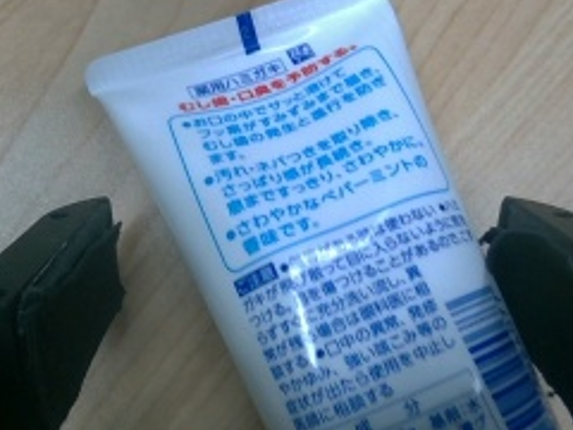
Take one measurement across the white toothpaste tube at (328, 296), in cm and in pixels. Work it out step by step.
Actual size ≈ 4.3 cm
Opposite edges: (224, 338), (473, 239)
Size in pixels = √((473 − 224)² + (338 − 239)²) = 268 px
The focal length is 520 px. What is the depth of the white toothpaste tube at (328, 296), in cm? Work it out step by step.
Depth = focal length × actual size / size in pixels = 520 × 4.3 / 268 = 8.3 cm
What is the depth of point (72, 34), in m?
0.108
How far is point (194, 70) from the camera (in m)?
0.096
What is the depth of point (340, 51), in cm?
9.6
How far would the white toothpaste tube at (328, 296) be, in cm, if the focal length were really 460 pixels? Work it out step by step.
Depth = focal length × actual size / size in pixels = 460 × 4.3 / 268 = 7.4 cm
